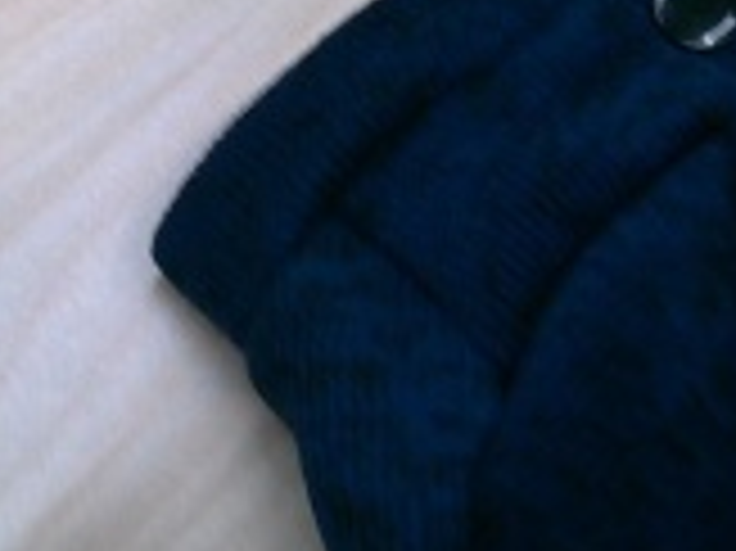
1. So how far is the button seen at (697, 6) from the fabric seen at (629, 408)?
66mm
2. What depth does the camera see the fabric seen at (629, 408) at?
107mm
3. What is the direct line distance between the point at (110, 83) and the point at (661, 368)?
95mm
4. Range to the point at (661, 368)?
109mm
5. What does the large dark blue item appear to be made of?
It appears to be made of soft knitted fabric.
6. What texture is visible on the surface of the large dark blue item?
Fine parallel ribbing
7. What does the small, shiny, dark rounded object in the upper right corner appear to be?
It appears to be a button, only partly in view.
